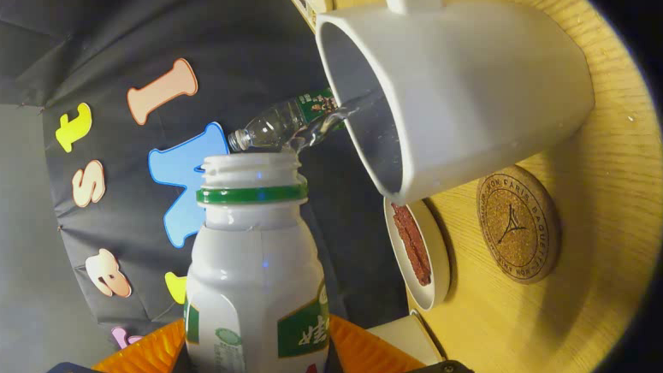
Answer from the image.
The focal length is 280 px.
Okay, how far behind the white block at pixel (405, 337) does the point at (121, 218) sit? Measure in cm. 35.8 cm.
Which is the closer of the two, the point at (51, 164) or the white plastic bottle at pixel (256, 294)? The white plastic bottle at pixel (256, 294).
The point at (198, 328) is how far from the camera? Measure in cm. 7.8 cm.
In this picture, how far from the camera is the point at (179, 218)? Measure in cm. 73.2 cm.
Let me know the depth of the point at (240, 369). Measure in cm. 7.4 cm.
